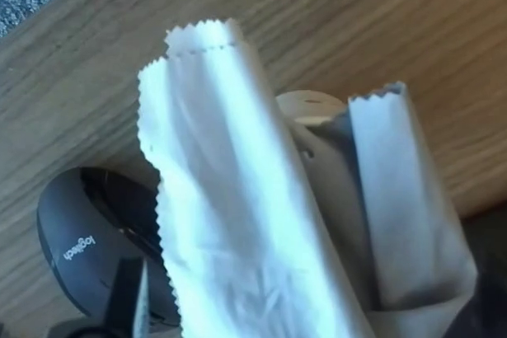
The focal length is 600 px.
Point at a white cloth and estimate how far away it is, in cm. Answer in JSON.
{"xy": [321, 267], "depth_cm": 17.3}
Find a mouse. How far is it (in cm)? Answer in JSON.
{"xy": [96, 208], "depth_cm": 29.6}
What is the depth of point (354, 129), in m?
0.17
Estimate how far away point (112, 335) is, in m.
0.12
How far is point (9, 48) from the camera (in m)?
0.31
